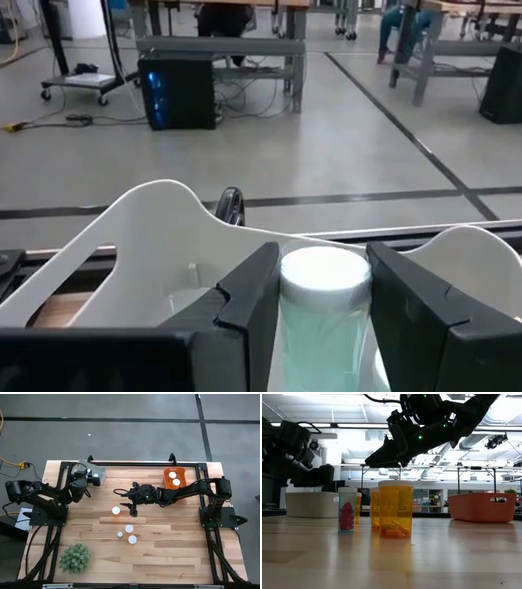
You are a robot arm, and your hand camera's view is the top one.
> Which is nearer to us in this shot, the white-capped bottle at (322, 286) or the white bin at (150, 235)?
The white-capped bottle.
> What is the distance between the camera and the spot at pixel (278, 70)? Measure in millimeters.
About 2821 mm.
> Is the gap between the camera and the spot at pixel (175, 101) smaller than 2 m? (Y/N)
N.
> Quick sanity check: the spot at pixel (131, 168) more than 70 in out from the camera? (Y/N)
Y.
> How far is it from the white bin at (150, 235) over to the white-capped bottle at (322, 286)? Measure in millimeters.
About 150 mm.
